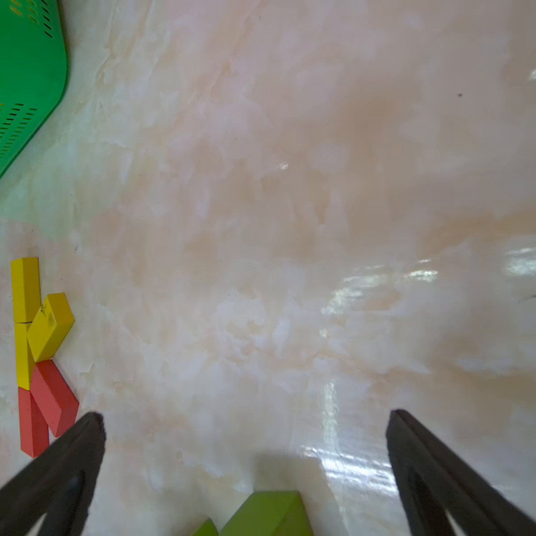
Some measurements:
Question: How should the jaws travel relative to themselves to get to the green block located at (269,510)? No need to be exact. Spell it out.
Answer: zero inches right / three inches down / one inch forward

